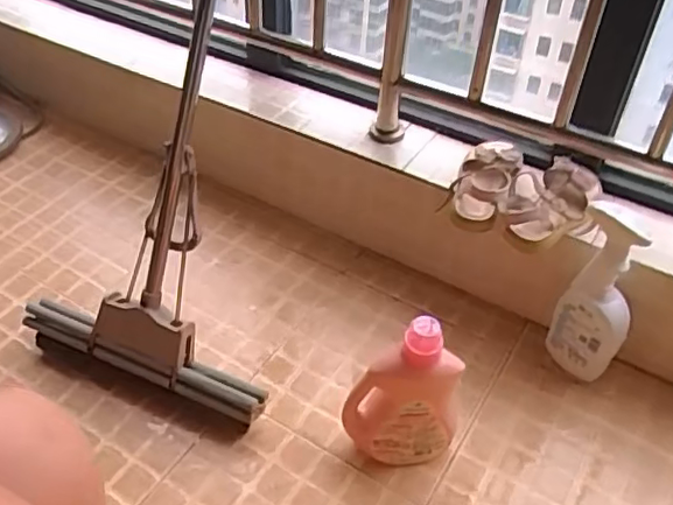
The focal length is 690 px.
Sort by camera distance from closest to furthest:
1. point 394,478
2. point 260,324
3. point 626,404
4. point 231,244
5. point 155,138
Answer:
point 394,478 < point 626,404 < point 260,324 < point 231,244 < point 155,138

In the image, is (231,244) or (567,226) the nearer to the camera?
(567,226)

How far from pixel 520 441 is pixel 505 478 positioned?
0.220 feet

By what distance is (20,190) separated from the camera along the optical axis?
4.471 feet

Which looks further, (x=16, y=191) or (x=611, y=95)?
(x=16, y=191)

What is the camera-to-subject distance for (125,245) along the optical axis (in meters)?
1.28

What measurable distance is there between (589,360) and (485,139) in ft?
1.30

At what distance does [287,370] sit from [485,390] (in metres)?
0.31

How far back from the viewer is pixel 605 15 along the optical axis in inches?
38.38

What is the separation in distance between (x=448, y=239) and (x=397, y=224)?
0.11 metres

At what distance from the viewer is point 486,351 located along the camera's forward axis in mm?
1126

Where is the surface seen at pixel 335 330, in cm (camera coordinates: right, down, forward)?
(-0.2, 13.4, 118.2)

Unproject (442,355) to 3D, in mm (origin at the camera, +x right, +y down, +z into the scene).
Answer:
(130, 125, 849)

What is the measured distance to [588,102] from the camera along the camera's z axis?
111.9 centimetres

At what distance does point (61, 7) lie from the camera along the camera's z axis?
4.874 ft

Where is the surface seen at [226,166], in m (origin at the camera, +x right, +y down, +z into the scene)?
(-0.222, -0.175, 1.386)

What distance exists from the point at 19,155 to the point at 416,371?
40.18 inches

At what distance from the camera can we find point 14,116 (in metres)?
1.52

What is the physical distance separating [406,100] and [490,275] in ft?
1.10

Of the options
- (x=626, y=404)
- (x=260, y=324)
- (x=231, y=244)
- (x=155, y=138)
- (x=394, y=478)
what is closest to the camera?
(x=394, y=478)

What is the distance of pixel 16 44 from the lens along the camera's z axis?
1.50 m

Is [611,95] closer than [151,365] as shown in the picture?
No

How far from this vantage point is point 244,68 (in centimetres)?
140.1
